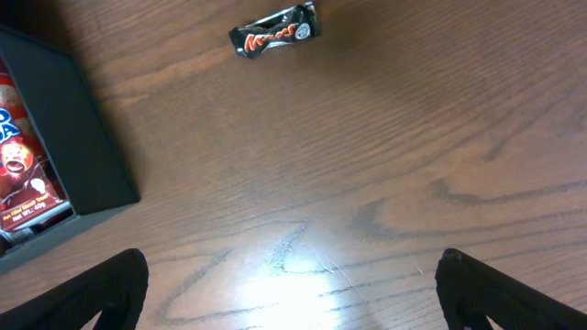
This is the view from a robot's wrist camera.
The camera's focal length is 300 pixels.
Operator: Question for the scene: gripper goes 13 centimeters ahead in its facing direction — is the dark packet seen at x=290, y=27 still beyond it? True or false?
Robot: True
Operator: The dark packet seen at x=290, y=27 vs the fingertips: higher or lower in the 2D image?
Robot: Higher
